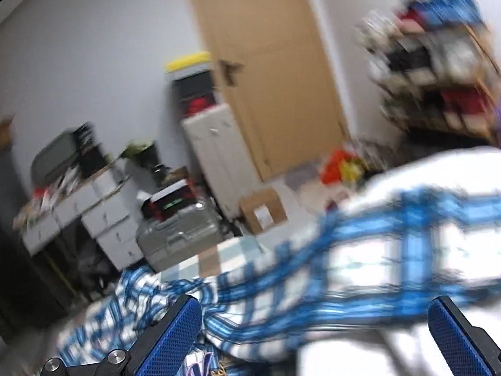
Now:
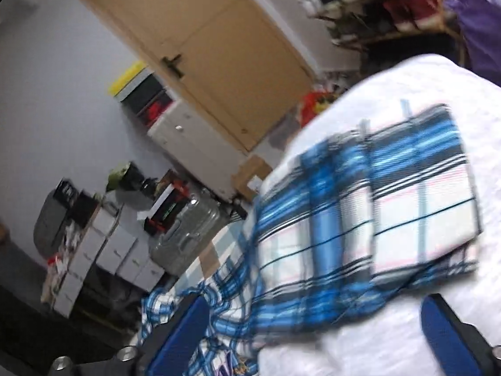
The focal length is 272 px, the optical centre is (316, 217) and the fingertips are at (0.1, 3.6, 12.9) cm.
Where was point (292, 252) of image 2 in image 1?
[375, 262]
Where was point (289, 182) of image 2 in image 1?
[384, 209]
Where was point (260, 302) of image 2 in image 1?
[322, 300]
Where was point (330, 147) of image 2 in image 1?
[434, 193]
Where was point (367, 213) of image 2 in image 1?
[457, 243]
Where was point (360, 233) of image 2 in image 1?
[450, 255]
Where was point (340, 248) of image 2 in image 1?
[429, 264]
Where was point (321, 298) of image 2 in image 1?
[406, 299]
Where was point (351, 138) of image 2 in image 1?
[453, 192]
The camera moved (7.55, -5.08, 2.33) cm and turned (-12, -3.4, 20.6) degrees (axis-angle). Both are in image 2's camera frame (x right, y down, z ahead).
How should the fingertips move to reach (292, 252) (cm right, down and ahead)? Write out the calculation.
In image 1: (375, 262)
Lens distortion: small
With the camera's turn undone = (375, 262) rotated by (12, 3.4, -20.6) degrees = (394, 179)
Parallax in x = 394 - 292 = 102 px
Pixels from centre = 394 - 316 = 78 px
Depth = (focal length * move right - pixels from centre * move ahead) / parallax = (272 * 7.55 - 78 * 2.33) / 102 = (2053.6 - 181.74) / 102 = 1871.86 / 102 = 18.4 cm
Right of the camera = (x - centre x) * depth / focal length = (292 - 316) * 18.4 / 272 = -1.6 cm
Down from the camera = (y - centre y) * depth / focal length = (252 - 217) * 18.4 / 272 = 2.4 cm
From the fingertips = (right, down, depth) - fingertips = (-1.6, 2.4, 18.4) - (0.1, 3.6, 12.9) = (-1.7, -1.2, 5.5) cm
Would the fingertips close on that exact spot? no
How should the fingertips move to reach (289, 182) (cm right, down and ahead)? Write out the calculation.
In image 1: (384, 209)
Lens distortion: small
With the camera's turn undone = (384, 209) rotated by (12, 3.4, -20.6) degrees = (386, 123)
Parallax in x = 386 - 289 = 97 px
Pixels from centre = 386 - 316 = 70 px
Depth = (focal length * move right - pixels from centre * move ahead) / parallax = (272 * 7.55 - 70 * 2.33) / 97 = (2053.6 - 163.1) / 97 = 1890.5 / 97 = 19.5 cm
Right of the camera = (x - centre x) * depth / focal length = (289 - 316) * 19.5 / 272 = -1.9 cm
Down from the camera = (y - centre y) * depth / focal length = (182 - 217) * 19.5 / 272 = -2.5 cm
From the fingertips = (right, down, depth) - fingertips = (-1.9, -2.5, 19.5) - (0.1, 3.6, 12.9) = (-2.0, -6.1, 6.6) cm
Would the fingertips close on that exact spot? no
